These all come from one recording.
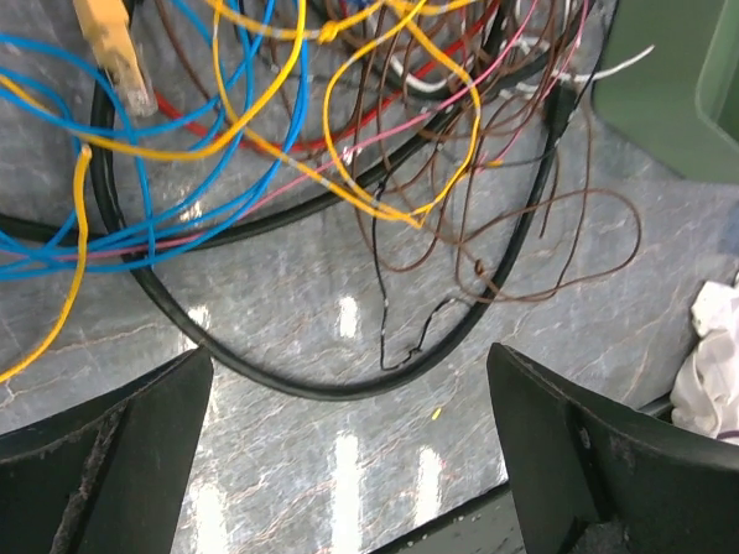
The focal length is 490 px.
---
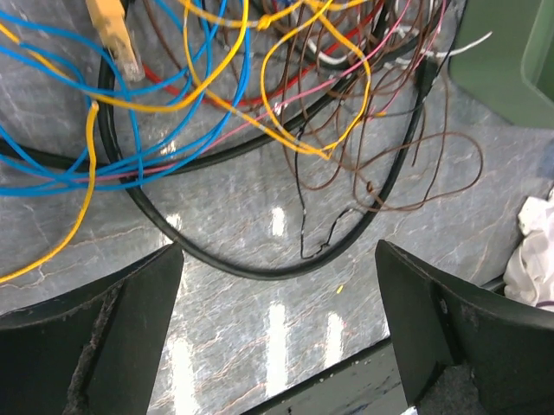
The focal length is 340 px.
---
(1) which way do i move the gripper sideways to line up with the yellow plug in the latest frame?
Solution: Left
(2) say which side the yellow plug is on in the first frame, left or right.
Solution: Left
